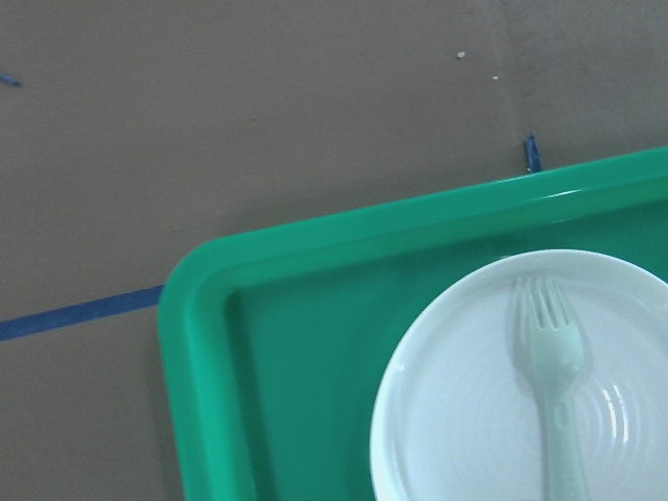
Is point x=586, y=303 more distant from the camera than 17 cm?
Yes.
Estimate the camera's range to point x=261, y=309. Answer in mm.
Around 253 mm.
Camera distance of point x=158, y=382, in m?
It's roughly 0.253 m from the lens.
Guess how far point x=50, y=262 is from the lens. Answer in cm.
Point x=50, y=262 sits about 25.5 cm away.
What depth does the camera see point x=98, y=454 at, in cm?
The depth is 25.1 cm.
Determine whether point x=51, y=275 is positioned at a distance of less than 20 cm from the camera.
No.
